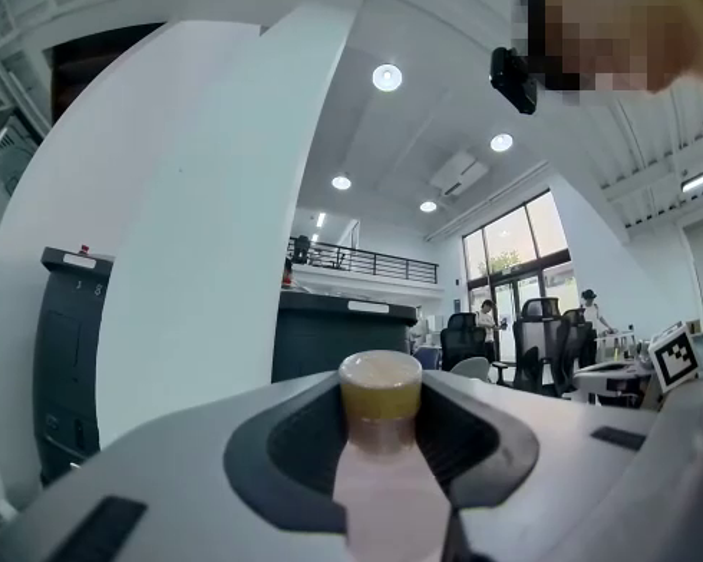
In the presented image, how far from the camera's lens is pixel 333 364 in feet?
1.837

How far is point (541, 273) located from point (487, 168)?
2792mm

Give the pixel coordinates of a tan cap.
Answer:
(380, 387)

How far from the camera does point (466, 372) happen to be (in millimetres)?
1156

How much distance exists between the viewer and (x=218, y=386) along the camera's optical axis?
0.223 m

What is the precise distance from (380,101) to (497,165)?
3.106m

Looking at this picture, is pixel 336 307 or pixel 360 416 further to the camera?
pixel 336 307

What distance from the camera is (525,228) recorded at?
4.223 meters

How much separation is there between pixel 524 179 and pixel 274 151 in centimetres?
577.1

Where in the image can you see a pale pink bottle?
(383, 506)

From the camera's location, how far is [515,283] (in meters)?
4.517

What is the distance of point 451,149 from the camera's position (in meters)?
4.012

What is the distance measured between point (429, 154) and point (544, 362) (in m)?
4.640

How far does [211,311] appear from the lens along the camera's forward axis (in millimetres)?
234

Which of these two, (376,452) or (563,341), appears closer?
(376,452)

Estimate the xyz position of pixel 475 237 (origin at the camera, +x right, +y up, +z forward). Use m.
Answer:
(3.653, 1.275, 5.705)

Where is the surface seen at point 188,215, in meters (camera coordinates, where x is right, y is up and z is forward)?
(-0.209, 0.079, 0.238)

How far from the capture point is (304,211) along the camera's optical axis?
5834 millimetres

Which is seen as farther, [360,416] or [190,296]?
[190,296]
